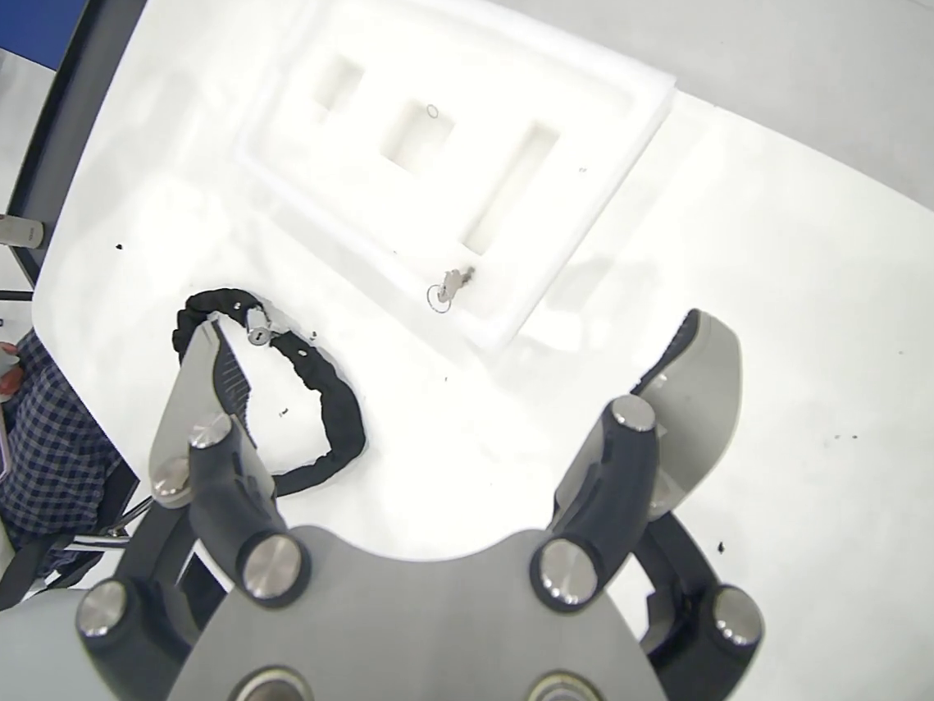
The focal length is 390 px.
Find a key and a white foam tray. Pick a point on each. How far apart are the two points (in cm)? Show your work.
Key: at (453, 286), depth ≈ 27.5 cm
White foam tray: at (614, 92), depth ≈ 24.5 cm
Gap in the image plane ≈ 16.1 cm
Depth gap = 27.5 - 24.5 = 3.0 cm
Total distance = sqrt(gap in the image plane^2 + depth gap^2) = sqrt(16.1^2 + 3.0^2) = 16.4 cm
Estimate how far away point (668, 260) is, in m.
0.262
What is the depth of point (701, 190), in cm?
25.5
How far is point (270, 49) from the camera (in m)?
0.391
